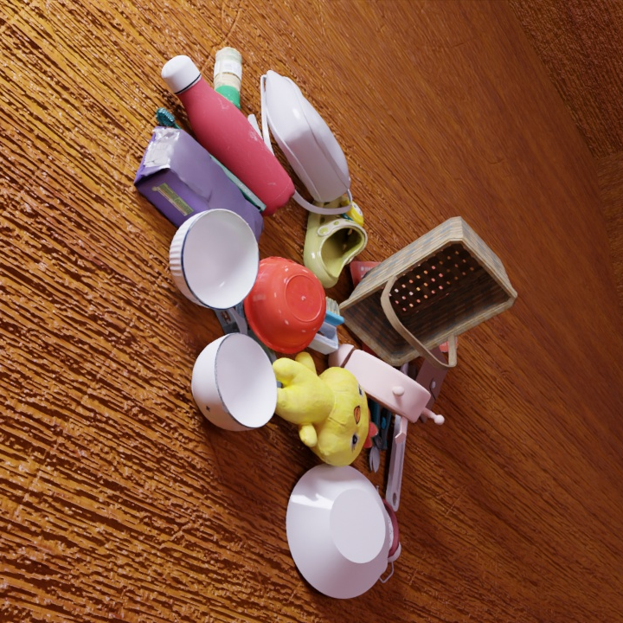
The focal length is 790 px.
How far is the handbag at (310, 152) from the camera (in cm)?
123.0
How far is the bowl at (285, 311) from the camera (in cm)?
102.8
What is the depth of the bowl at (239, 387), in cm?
92.6
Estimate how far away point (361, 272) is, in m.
1.330
